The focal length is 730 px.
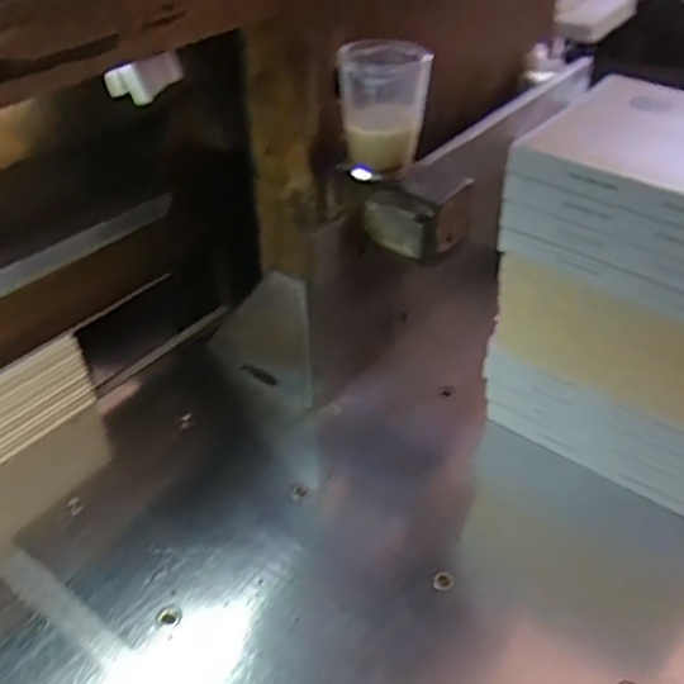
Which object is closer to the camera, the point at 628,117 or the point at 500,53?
the point at 628,117

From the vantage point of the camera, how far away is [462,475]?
24.82 inches

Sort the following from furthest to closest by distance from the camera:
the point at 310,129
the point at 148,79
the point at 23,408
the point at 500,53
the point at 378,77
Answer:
the point at 500,53
the point at 23,408
the point at 310,129
the point at 378,77
the point at 148,79

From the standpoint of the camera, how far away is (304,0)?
1.625ft

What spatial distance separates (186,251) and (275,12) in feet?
0.94

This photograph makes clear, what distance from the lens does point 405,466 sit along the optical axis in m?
0.64

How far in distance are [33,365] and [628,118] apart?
50.7 cm

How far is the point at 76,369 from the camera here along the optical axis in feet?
2.06

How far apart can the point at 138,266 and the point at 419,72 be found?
0.36 m

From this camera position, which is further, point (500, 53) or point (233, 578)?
point (500, 53)

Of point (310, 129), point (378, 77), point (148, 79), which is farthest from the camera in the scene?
point (310, 129)

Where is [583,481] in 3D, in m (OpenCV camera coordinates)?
(0.196, 0.114, 0.592)

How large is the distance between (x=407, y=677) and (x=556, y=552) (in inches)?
7.89

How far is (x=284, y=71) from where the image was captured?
1.767 feet

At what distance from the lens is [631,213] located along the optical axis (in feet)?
1.50

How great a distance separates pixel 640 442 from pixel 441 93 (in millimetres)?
403

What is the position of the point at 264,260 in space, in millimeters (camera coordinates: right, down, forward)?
(-71, -74, 663)

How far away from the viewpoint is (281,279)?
0.59 meters

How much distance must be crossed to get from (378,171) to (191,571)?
332 mm

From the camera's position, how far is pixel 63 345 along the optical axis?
2.022 ft

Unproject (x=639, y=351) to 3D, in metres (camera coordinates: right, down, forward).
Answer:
(0.201, 0.006, 0.494)

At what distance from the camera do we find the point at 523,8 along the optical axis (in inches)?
28.78

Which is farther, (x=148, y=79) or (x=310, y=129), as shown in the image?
(x=310, y=129)
